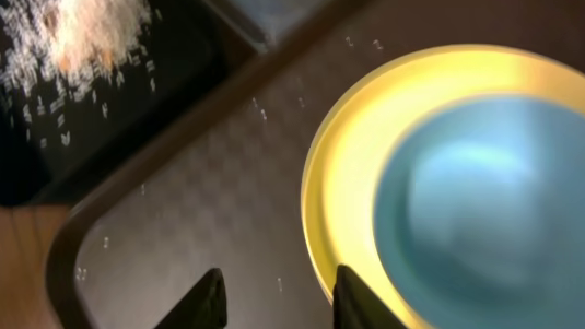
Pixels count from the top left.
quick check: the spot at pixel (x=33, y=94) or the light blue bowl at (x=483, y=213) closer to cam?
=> That's the light blue bowl at (x=483, y=213).
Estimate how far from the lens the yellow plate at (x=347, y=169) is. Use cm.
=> It's 22 cm away.
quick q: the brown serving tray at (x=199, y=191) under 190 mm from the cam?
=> No.
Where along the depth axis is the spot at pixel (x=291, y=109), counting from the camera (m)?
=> 0.24 m, roughly.
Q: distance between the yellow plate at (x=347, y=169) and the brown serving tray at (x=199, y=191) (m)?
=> Straight line: 0.10 m.
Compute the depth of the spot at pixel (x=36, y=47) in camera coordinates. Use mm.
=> It's roughly 286 mm from the lens.
